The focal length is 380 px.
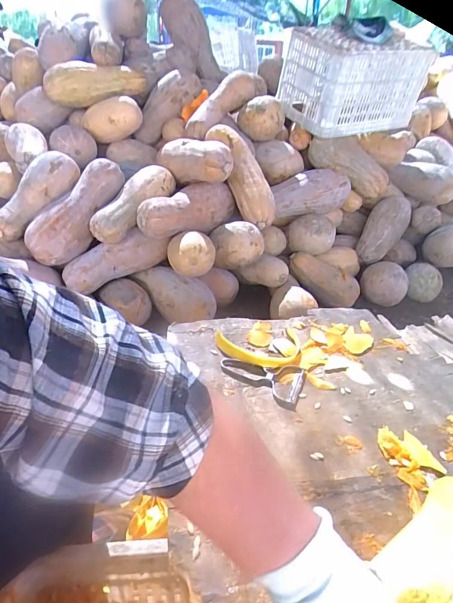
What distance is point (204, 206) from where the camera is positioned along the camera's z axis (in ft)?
4.19

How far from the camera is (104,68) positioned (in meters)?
1.40

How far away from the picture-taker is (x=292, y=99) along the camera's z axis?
1.71 m

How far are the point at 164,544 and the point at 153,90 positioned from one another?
5.404ft

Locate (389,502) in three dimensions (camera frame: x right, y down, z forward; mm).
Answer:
(212, 262, 491)

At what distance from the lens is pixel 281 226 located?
1.65m

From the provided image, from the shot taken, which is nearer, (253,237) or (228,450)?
(228,450)

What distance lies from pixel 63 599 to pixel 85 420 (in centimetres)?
39.4

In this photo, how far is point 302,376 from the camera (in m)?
0.69

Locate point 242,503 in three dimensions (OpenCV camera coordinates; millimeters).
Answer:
(11, 135, 252)

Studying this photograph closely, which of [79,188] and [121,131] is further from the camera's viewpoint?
[121,131]

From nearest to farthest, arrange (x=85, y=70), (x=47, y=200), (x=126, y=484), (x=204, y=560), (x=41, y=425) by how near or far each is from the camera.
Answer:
(x=41, y=425)
(x=126, y=484)
(x=204, y=560)
(x=47, y=200)
(x=85, y=70)

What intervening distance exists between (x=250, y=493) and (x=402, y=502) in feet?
1.14

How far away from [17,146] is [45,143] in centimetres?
14.8

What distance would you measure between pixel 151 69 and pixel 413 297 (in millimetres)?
1506

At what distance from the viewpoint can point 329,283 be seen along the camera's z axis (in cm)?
142.3

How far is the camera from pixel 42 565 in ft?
1.44

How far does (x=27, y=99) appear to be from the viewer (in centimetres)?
131.4

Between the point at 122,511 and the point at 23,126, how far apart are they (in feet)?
4.22

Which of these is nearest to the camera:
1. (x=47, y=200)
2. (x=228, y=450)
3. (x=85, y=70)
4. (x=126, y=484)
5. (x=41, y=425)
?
(x=41, y=425)

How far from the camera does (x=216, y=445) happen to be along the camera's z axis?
255 millimetres

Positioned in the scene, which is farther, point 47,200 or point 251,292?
point 251,292

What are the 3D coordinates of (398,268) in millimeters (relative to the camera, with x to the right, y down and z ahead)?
(672, -128, 1476)
